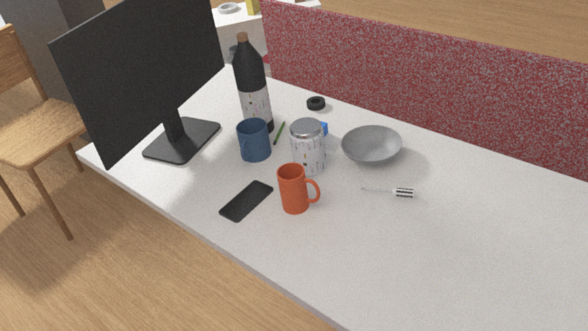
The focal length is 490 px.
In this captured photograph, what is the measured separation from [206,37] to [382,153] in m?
0.654

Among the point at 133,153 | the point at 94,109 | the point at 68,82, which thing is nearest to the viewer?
the point at 68,82

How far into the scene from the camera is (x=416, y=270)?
3.415 ft

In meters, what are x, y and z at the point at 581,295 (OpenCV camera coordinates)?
(0.553, 0.249, 0.949)

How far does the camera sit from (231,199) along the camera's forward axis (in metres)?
1.277

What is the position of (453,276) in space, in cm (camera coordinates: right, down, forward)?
(32.9, 22.9, 101.8)

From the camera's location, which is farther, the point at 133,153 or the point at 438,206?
the point at 133,153

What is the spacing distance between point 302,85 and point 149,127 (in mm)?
826

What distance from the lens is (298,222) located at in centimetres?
119.3

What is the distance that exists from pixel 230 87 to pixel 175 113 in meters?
0.324

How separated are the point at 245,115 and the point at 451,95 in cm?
66.5

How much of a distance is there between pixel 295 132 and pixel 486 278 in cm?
55.5

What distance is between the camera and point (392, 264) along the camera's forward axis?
3.484 ft

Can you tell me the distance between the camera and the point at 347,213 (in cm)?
119.8

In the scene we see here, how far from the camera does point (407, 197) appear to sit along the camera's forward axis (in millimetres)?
1212

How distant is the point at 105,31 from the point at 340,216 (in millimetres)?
716

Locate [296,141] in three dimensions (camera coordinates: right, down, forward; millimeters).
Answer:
(7, -61, 1253)

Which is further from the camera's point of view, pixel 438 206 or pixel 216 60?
pixel 216 60

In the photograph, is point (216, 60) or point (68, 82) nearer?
point (68, 82)

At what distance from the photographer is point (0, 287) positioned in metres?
2.140

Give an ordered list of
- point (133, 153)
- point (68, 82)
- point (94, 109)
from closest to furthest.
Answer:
1. point (68, 82)
2. point (94, 109)
3. point (133, 153)

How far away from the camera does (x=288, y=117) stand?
5.107 feet

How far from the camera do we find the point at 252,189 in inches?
51.05
